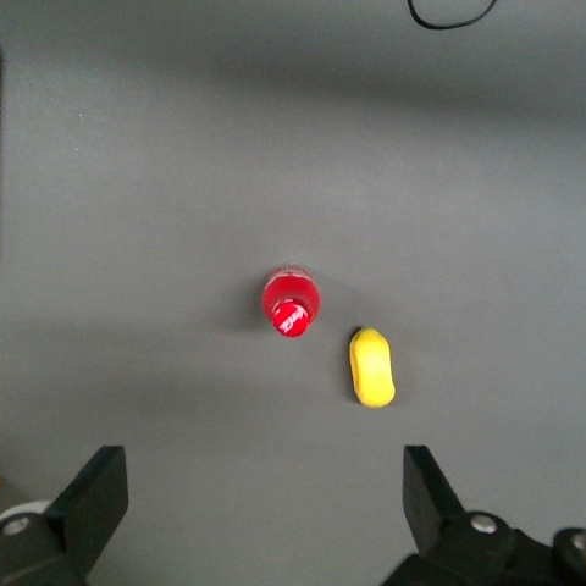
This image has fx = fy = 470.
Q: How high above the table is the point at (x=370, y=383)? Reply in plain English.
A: Its height is 5.0 cm.
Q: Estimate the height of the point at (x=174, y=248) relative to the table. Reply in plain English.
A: Its height is 0.0 cm.
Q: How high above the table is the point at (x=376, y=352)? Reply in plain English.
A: It's 4.5 cm up.
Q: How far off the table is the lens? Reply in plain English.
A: It's 52.7 cm up.
